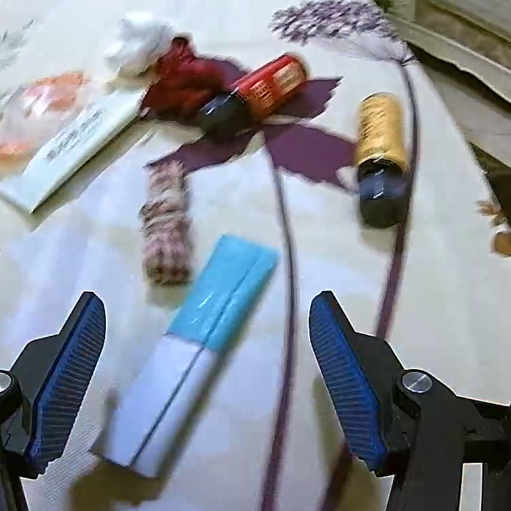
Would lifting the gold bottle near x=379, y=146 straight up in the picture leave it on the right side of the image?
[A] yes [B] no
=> A
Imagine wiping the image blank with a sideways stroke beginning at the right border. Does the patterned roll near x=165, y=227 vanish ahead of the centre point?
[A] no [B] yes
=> A
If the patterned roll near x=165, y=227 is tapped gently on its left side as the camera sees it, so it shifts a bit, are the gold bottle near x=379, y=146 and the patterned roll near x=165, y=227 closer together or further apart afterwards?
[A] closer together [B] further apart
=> A
